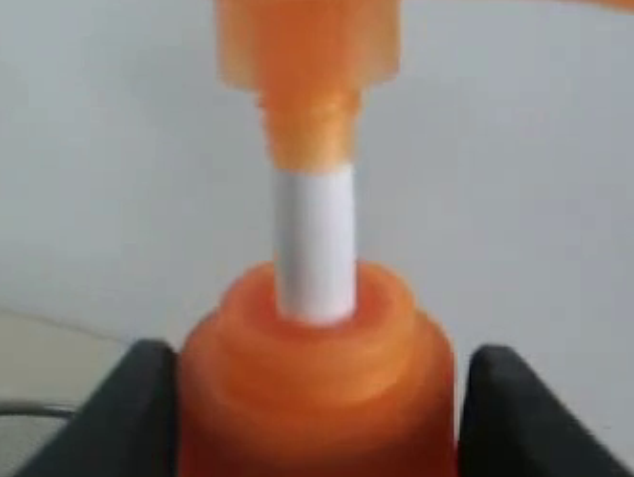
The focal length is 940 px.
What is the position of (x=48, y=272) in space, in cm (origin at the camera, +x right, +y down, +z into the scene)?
(-16.1, 2.0, 57.6)

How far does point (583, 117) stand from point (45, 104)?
292 mm

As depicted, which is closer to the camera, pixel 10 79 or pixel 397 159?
pixel 397 159

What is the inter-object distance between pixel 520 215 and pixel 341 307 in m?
0.351

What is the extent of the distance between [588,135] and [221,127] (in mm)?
185

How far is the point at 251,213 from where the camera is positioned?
50.2 cm

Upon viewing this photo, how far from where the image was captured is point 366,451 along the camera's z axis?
0.338ft

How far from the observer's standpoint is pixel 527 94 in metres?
0.417

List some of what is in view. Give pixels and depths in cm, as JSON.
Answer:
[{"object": "stem", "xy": [317, 242], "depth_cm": 10.5}]

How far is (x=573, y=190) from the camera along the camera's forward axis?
1.409ft

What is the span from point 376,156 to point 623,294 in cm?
13.3

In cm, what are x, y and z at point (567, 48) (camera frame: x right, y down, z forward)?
(10.8, -8.2, 40.1)

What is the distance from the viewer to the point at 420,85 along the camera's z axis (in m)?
0.434

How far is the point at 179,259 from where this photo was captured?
1.753 ft

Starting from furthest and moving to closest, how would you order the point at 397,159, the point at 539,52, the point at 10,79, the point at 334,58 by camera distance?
1. the point at 10,79
2. the point at 397,159
3. the point at 539,52
4. the point at 334,58

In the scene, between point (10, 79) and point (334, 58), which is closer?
point (334, 58)

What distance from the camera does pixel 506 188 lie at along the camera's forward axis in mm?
442

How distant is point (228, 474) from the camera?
0.105 meters
